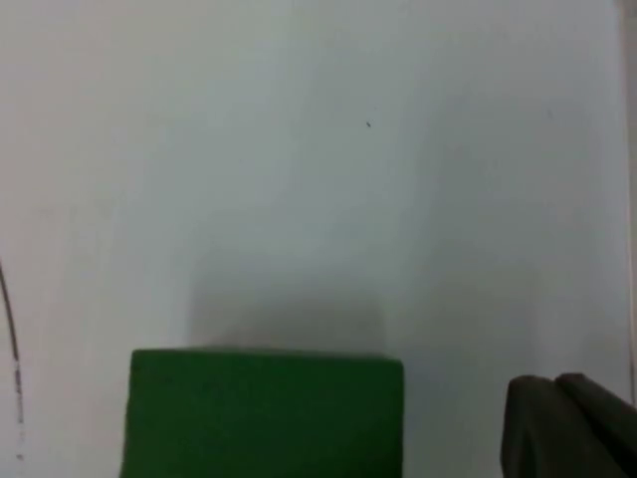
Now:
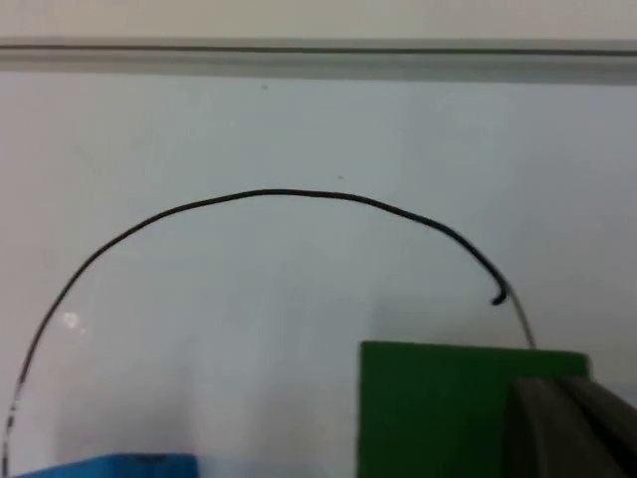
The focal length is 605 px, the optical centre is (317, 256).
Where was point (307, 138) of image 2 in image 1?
out of view
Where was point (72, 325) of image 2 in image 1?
out of view
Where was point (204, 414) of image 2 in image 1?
out of view
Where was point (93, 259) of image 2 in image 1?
out of view
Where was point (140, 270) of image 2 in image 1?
out of view
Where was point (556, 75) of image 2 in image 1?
out of view
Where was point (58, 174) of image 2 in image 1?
out of view
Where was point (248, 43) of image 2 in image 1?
out of view
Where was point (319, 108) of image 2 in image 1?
out of view
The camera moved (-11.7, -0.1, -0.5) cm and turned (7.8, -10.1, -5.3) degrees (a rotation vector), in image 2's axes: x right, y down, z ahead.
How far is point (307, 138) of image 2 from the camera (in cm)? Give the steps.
Match in image 1: out of view, so can't triangulate
Depth ≈ 22.3 cm
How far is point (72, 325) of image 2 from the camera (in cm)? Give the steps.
Match in image 1: out of view, so can't triangulate
Depth ≈ 22.1 cm
